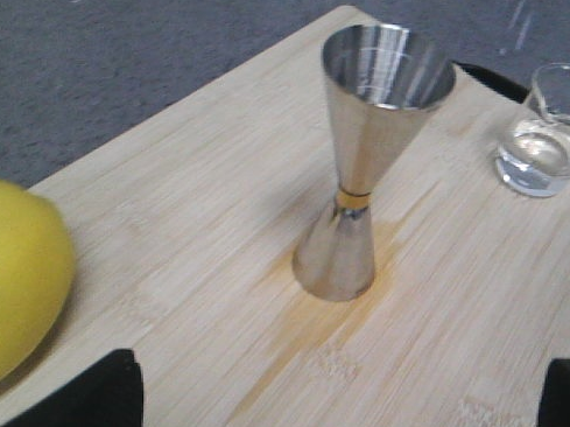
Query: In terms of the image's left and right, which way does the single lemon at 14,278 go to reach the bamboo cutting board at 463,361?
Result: right
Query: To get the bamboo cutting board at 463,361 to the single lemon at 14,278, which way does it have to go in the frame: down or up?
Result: up
